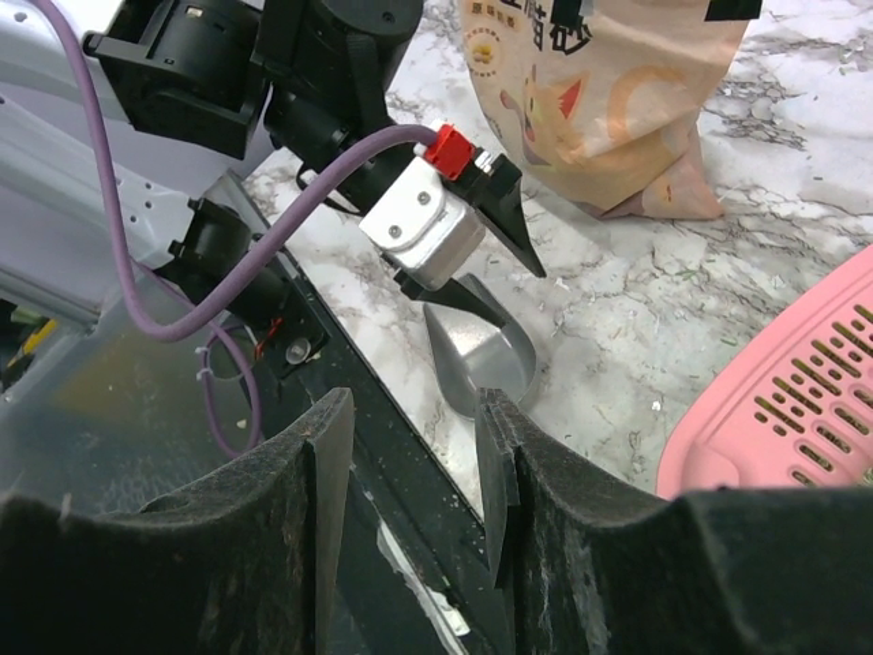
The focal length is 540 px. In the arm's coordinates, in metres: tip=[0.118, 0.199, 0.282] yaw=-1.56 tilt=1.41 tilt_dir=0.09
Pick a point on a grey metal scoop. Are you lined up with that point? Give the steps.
Grey metal scoop: at (478, 355)
Spot straight below the gripper: (605, 531)
Offset right in the image ≈ -0.080 m
Offset up in the image ≈ 0.146 m
Image right, in the arm's axes = (cos(yaw), sin(yaw)) = (cos(-1.56), sin(-1.56)) = (0.011, -1.000)
Image up, in the arm's axes = (-sin(yaw), cos(yaw)) = (1.000, 0.011)
Move = offset right × image right + offset up × image up = -0.080 × (0.011, -1.000) + 0.146 × (1.000, 0.011) = (0.145, 0.082) m
Target = tip + move = (0.118, 0.199) + (0.145, 0.082) = (0.263, 0.281) m
Distance to move = √(0.145² + 0.082²) = 0.167 m
Lined up (within 0.02 m)? 0.167 ≥ 0.02, so no
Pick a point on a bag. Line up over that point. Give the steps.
Bag: at (592, 103)
Spot straight below the gripper: (605, 531)
Offset right in the image ≈ 0.058 m, after correcting for the viewing angle (in raw pixels, the point is left of the landing spot)
Offset up in the image ≈ 0.252 m
Image right, in the arm's axes = (cos(yaw), sin(yaw)) = (cos(-1.56), sin(-1.56)) = (0.011, -1.000)
Image up, in the arm's axes = (-sin(yaw), cos(yaw)) = (1.000, 0.011)
Move = offset right × image right + offset up × image up = 0.058 × (0.011, -1.000) + 0.252 × (1.000, 0.011) = (0.253, -0.055) m
Target = tip + move = (0.118, 0.199) + (0.253, -0.055) = (0.371, 0.144) m
Distance to move = √(0.253² + (-0.055)²) = 0.259 m
Lined up before moving (within 0.02 m)? 0.259 ≥ 0.02, so no
